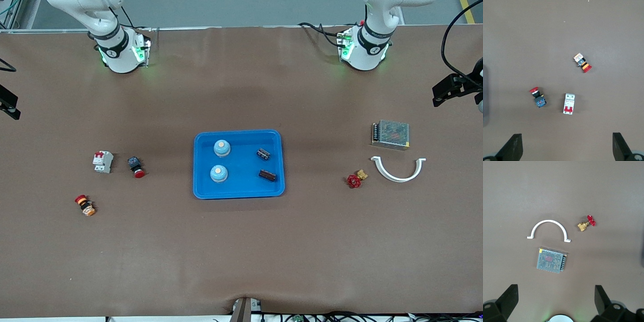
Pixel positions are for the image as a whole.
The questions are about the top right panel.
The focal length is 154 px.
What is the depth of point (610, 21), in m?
0.62
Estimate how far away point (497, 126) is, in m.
0.63
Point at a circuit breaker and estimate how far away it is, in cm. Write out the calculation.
Position in the image: (569, 102)
Edges: (567, 114), (570, 93)
Size in pixels = √((570 − 567)² + (114 − 93)²) = 21 px
Actual size ≈ 7.9 cm
Distance from the camera = focal length × actual size / size in pixels = 154 × 7.9 / 21 = 57.9 cm
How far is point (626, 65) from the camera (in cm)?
63.4
